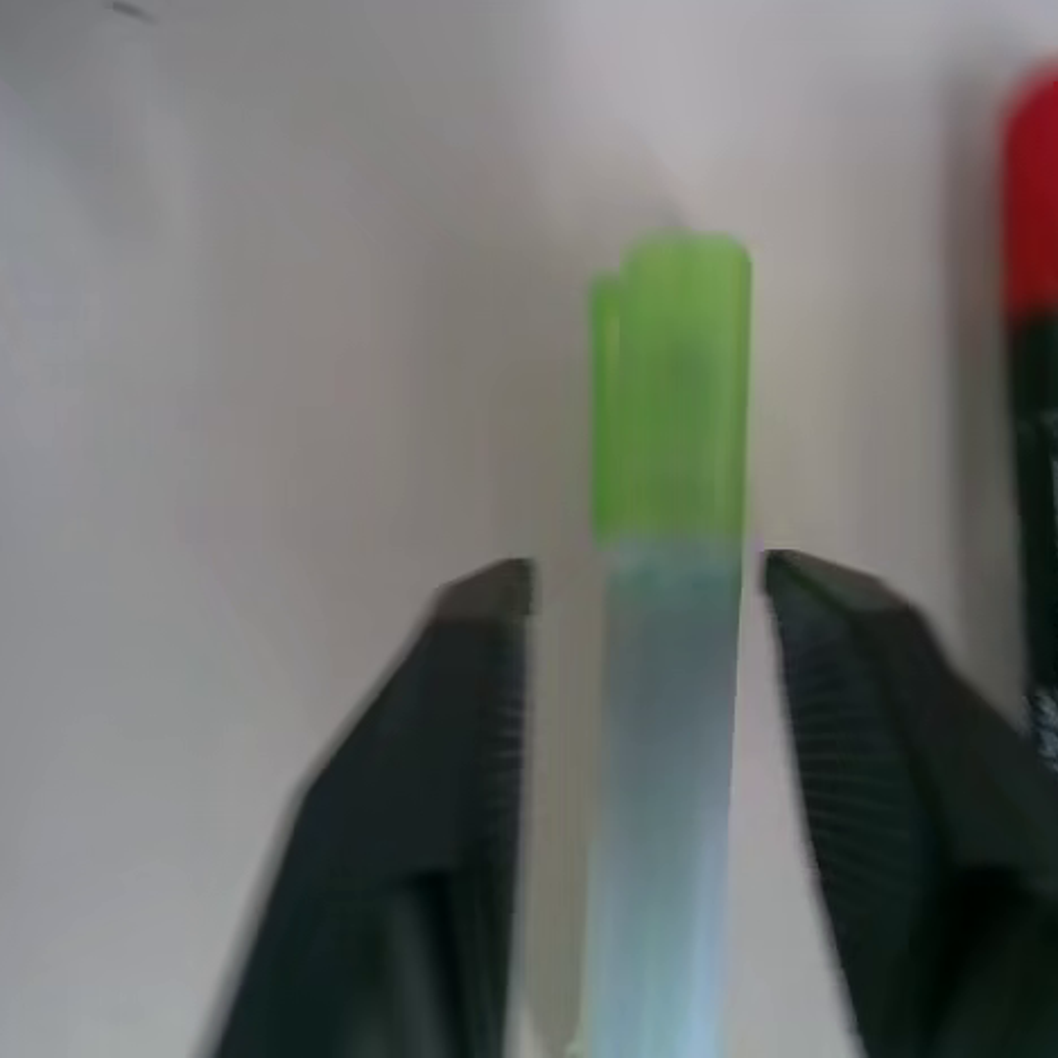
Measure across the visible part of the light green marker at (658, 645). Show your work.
Real size ≈ 1.5 cm
Opposite edges: (607, 645), (736, 646)
Size in pixels = √((736 − 607)² + (646 − 645)²) = 129 px
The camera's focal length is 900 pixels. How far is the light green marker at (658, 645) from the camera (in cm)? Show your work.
Distance from the camera = focal length × real size / size in pixels = 900 × 1.5 / 129 = 10.5 cm
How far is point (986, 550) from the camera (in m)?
0.117
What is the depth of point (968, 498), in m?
0.118
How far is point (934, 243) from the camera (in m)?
0.121
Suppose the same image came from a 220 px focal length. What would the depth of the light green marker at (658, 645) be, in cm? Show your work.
Distance from the camera = focal length × real size / size in pixels = 220 × 1.5 / 129 = 2.6 cm
